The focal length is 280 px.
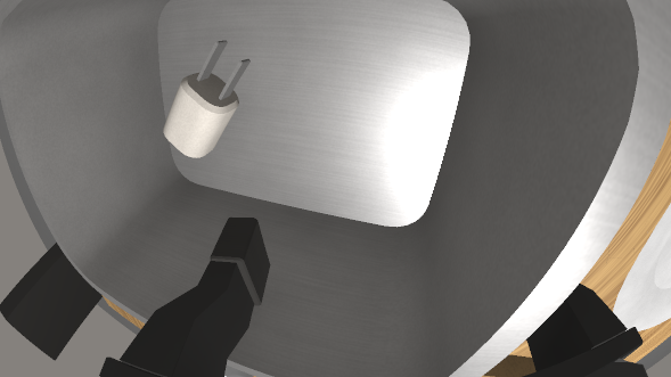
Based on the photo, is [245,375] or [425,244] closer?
[425,244]

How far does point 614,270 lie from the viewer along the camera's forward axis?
0.114 meters

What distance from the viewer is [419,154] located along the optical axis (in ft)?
0.351

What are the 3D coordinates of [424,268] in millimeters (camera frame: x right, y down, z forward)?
(32, 29, 95)

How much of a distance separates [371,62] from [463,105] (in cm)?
3.5

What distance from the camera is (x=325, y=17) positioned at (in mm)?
87

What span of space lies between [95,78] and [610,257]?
0.927ft

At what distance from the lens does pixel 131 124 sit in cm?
10.4

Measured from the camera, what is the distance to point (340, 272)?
10.4cm

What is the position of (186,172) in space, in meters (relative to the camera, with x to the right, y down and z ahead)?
(-0.084, -0.009, 0.142)

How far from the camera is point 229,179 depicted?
0.448ft

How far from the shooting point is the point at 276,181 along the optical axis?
5.13 inches

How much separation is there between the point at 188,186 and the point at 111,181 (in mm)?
47

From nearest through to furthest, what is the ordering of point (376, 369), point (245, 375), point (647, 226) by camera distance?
point (376, 369) < point (647, 226) < point (245, 375)

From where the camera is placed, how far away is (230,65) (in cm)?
10.4

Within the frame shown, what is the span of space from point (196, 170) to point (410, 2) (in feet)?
0.424

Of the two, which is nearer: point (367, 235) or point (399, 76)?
point (399, 76)
